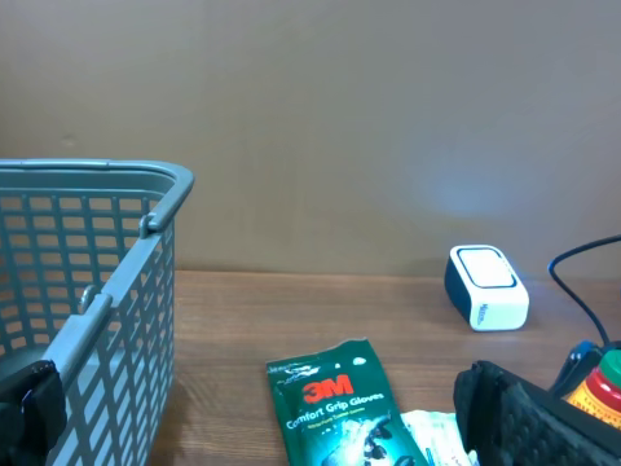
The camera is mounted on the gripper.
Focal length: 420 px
the crinkled green glove packet at (335, 407) L-R distance from jaws - 76 mm right
the bottle at (617, 392) depth along approach from the fingertips - 185 mm
the bottle at (617, 392) left-right offset relative to the gripper - 296 mm right
the crinkled green glove packet at (335, 407) vertical alignment error from the gripper axis, hand camera - 303 mm down
the bottle at (617, 392) above/below tool axis (wrist cam) - 202 mm down
